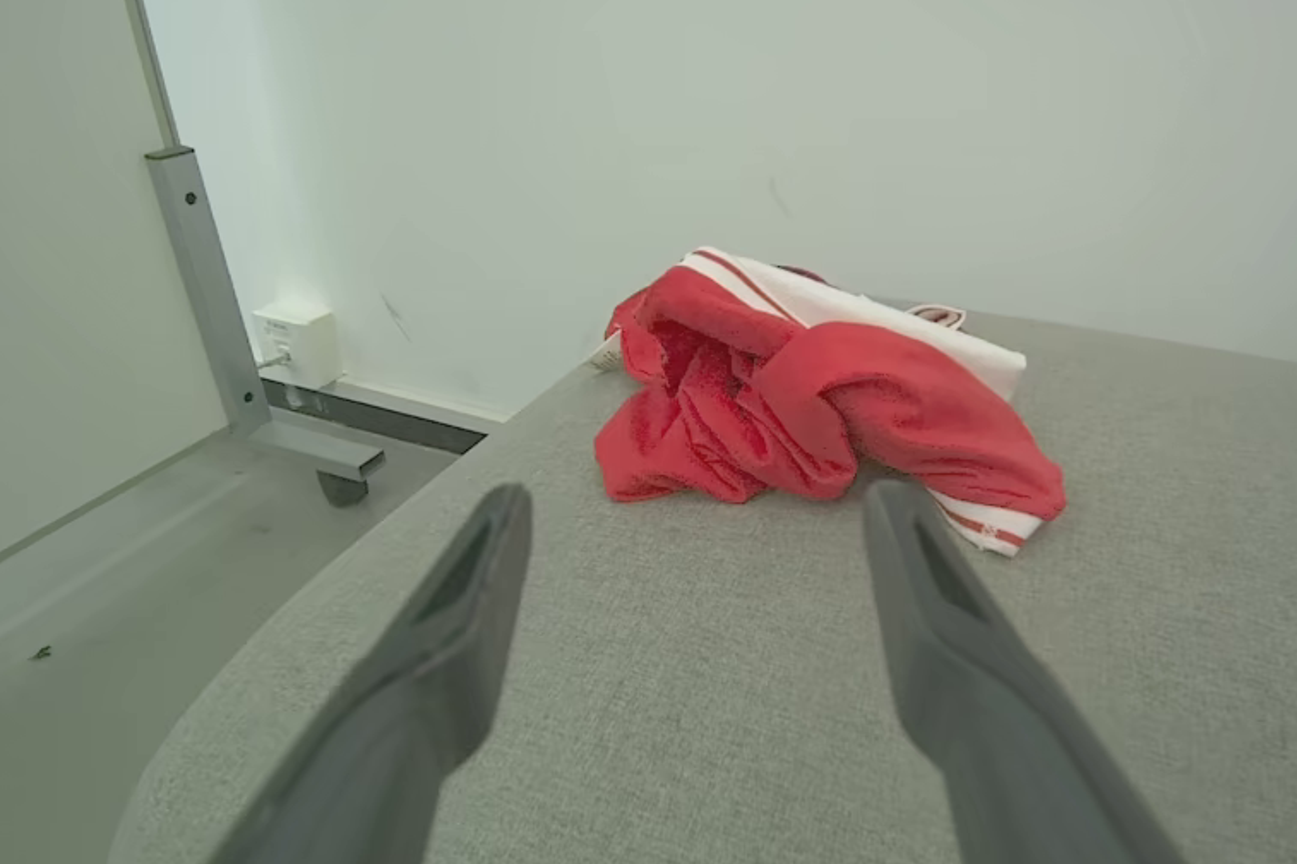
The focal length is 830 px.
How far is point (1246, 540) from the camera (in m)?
0.31
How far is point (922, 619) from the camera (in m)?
0.09
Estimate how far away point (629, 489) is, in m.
0.35
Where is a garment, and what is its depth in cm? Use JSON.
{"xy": [802, 381], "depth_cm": 29.1}
